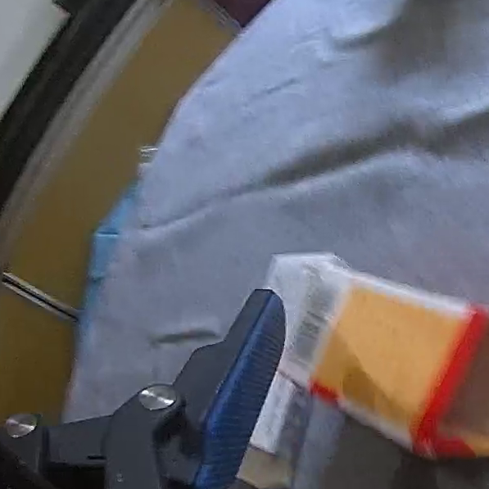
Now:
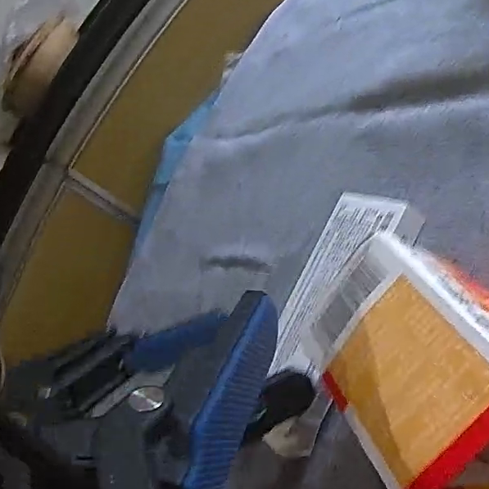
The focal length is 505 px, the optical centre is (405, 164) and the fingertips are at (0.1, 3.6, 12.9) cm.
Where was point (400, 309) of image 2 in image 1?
[359, 309]
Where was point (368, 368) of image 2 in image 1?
[349, 359]
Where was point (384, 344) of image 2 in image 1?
[355, 337]
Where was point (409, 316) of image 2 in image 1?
[367, 311]
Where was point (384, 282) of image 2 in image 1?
[340, 295]
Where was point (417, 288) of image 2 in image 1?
[368, 290]
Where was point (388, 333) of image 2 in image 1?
[356, 329]
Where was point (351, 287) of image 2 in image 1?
[313, 310]
